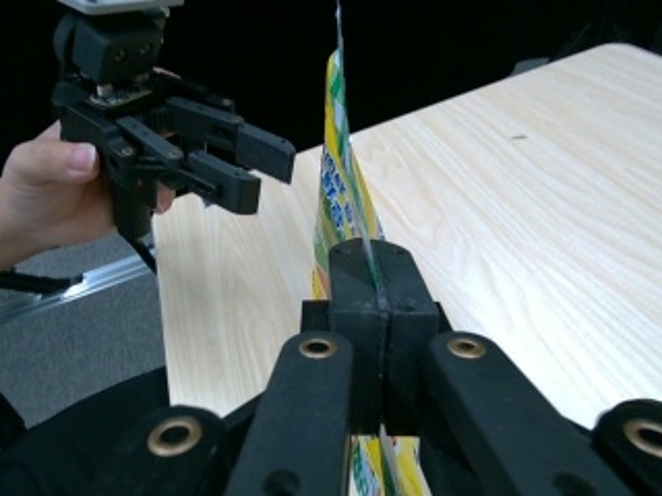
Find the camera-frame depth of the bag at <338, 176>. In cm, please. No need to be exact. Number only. 11
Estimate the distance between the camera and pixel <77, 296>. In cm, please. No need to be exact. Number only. 130
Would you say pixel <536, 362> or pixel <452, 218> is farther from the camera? pixel <452, 218>
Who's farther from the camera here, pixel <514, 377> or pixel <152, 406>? pixel <152, 406>
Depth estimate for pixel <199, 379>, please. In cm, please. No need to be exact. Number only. 33
